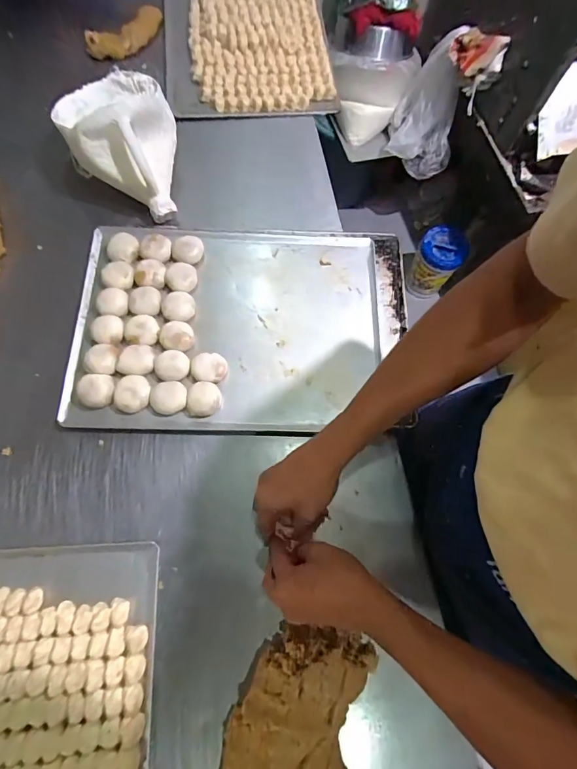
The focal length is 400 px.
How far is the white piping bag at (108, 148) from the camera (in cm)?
64.4
